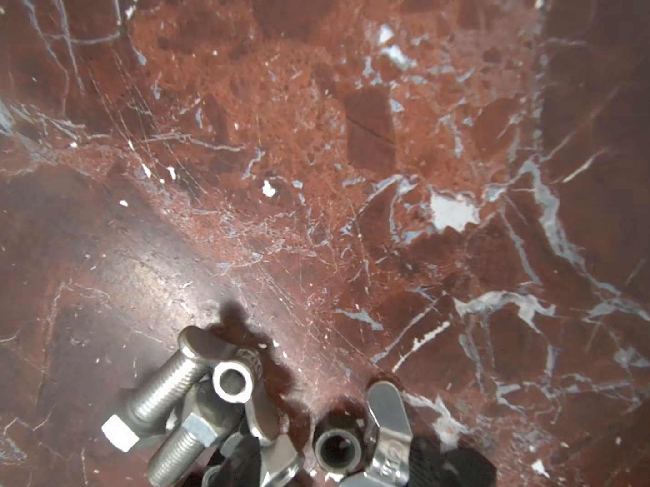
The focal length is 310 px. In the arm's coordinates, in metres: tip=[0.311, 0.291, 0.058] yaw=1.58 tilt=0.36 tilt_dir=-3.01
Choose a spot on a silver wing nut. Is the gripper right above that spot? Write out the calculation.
Silver wing nut: at (382, 449)
Where the gripper would land: (339, 380)
Offset right in the image ≈ 0.019 m
Offset up in the image ≈ -0.022 m
Image right, in the arm's axes = (cos(yaw), sin(yaw)) = (cos(1.58), sin(1.58)) = (-0.009, 1.000)
Image up, in the arm's axes = (-sin(yaw), cos(yaw)) = (-1.000, -0.009)
Move = offset right * image right + offset up * image up = 0.019 * (-0.009, 1.000) + (-0.022) * (-1.000, -0.009) = (0.022, 0.019) m
Goal = tip + move = (0.311, 0.291) + (0.022, 0.019) = (0.333, 0.310) m
Distance to move = sqrt(0.022^2 + 0.019^2) = 0.029 m
Lined up (within 0.02 m)? 0.029 >= 0.02, so no
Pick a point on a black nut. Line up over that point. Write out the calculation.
Black nut: at (338, 453)
Where the gripper would land: (339, 380)
Offset right in the image ≈ 0.000 m
Offset up in the image ≈ -0.029 m
Image right, in the arm's axes = (cos(yaw), sin(yaw)) = (cos(1.58), sin(1.58)) = (-0.009, 1.000)
Image up, in the arm's axes = (-sin(yaw), cos(yaw)) = (-1.000, -0.009)
Move = offset right * image right + offset up * image up = 0.000 * (-0.009, 1.000) + (-0.029) * (-1.000, -0.009) = (0.029, 0.000) m
Goal = tip + move = (0.311, 0.291) + (0.029, 0.000) = (0.340, 0.291) m
Distance to move = sqrt(0.029^2 + 0.000^2) = 0.029 m
Already lined up (within 0.02 m)? 0.029 >= 0.02, so no
